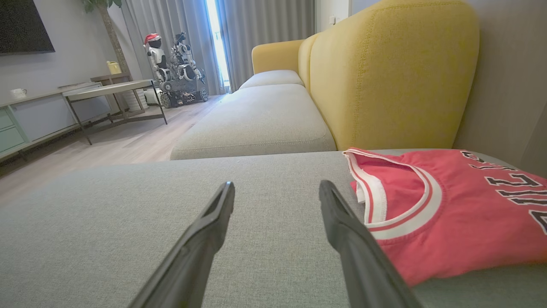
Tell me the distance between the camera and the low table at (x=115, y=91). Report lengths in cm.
188.8
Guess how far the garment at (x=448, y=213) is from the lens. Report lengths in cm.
20.0
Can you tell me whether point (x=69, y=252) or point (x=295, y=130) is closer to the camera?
point (x=69, y=252)
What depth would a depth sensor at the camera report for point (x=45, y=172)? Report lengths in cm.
150.8
